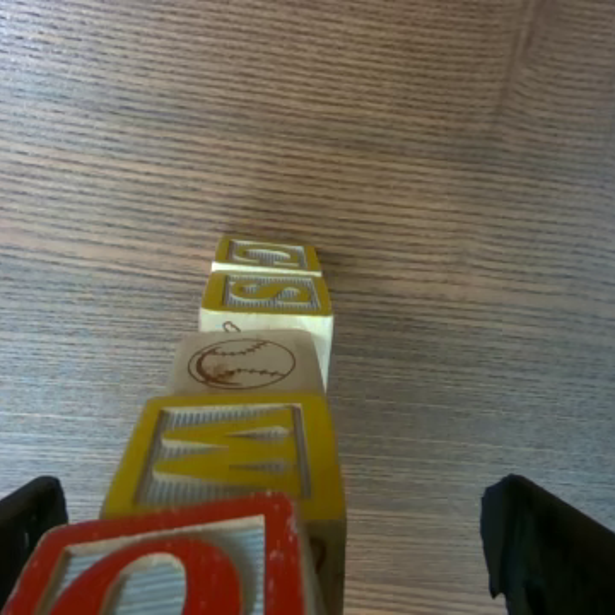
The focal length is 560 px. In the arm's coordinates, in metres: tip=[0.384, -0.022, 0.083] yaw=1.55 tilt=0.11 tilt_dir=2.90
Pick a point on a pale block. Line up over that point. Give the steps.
Pale block: at (255, 301)
Where the gripper would land: (275, 312)
Offset right in the image ≈ -0.005 m
Offset up in the image ≈ 0.023 m
Image right, in the arm's axes = (cos(yaw), sin(yaw)) = (cos(1.55), sin(1.55)) = (0.021, 1.000)
Image up, in the arm's axes = (-sin(yaw), cos(yaw)) = (-1.000, 0.021)
Move = offset right · image right + offset up · image up = -0.005 · (0.021, 1.000) + 0.023 · (-1.000, 0.021) = (-0.023, -0.005) m
New position = tip + move = (0.384, -0.022) + (-0.023, -0.005) = (0.361, -0.027) m
Distance to move = √((-0.023)² + (-0.005)²) = 0.024 m
Lined up before the move (within 0.02 m)? 0.024 ≥ 0.02, so no
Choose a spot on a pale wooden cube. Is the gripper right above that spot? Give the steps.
Pale wooden cube: at (246, 255)
Where the gripper would land: (275, 312)
Offset right in the image ≈ -0.009 m
Offset up in the image ≈ 0.025 m
Image right, in the arm's axes = (cos(yaw), sin(yaw)) = (cos(1.55), sin(1.55)) = (0.021, 1.000)
Image up, in the arm's axes = (-sin(yaw), cos(yaw)) = (-1.000, 0.021)
Move = offset right · image right + offset up · image up = -0.009 · (0.021, 1.000) + 0.025 · (-1.000, 0.021) = (-0.025, -0.008) m
New position = tip + move = (0.384, -0.022) + (-0.025, -0.008) = (0.359, -0.030) m
Distance to move = √((-0.025)² + (-0.008)²) = 0.026 m
Lined up (within 0.02 m)? 0.026 ≥ 0.02, so no
